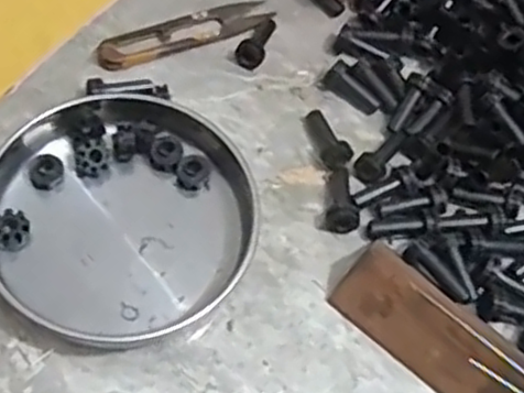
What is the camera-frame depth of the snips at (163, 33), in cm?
49.5
